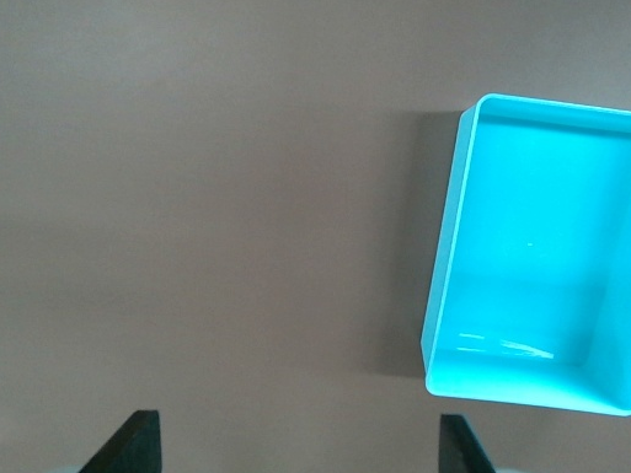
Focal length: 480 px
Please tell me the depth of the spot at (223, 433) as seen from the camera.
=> 0.650 m
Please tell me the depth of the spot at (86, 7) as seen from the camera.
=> 0.542 m
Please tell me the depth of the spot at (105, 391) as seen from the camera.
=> 0.645 m
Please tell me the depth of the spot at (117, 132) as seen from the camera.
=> 0.570 m
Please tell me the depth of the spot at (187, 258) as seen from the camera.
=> 0.598 m
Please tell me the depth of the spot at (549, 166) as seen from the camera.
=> 0.552 m
